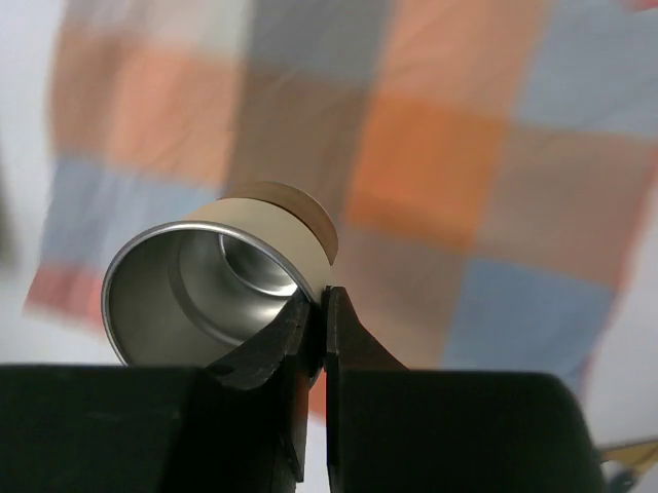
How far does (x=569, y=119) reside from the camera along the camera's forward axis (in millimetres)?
287

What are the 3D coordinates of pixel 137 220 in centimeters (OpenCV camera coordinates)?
(-17.1, -2.0, 34.2)

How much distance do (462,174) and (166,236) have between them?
0.217 meters

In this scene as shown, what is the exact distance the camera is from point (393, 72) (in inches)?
11.55

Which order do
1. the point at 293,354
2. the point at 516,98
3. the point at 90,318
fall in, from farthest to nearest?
the point at 90,318, the point at 516,98, the point at 293,354

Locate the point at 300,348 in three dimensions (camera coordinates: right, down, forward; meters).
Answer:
(-0.008, 0.023, 0.088)

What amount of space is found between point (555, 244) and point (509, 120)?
0.317 ft

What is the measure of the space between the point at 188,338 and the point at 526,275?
0.792ft

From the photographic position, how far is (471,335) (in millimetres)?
312

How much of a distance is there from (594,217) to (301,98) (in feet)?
0.760

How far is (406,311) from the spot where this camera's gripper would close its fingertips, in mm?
181

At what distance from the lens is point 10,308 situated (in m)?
0.388

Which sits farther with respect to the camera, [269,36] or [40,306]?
[40,306]

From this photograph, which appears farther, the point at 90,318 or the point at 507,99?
the point at 90,318

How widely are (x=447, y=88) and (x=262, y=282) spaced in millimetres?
198

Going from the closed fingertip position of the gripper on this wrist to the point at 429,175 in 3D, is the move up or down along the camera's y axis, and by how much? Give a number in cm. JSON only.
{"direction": "up", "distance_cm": 7.0}

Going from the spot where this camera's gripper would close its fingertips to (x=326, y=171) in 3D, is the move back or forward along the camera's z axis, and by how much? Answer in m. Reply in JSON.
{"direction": "forward", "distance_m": 0.164}

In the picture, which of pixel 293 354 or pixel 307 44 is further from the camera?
pixel 307 44

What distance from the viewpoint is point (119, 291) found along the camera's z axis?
0.141 m

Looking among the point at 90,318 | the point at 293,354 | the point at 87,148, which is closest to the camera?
the point at 293,354

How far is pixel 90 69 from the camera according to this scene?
1.018 ft

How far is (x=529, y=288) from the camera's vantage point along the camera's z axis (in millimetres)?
300

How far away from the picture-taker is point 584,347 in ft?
1.011

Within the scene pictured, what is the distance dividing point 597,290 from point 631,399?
3.64 inches

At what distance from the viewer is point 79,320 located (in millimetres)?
369

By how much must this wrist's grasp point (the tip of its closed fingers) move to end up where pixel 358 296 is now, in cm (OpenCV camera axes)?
(2.2, 2.3, 17.3)

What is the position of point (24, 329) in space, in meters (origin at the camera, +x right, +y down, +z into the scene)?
(-0.306, 0.084, 0.388)
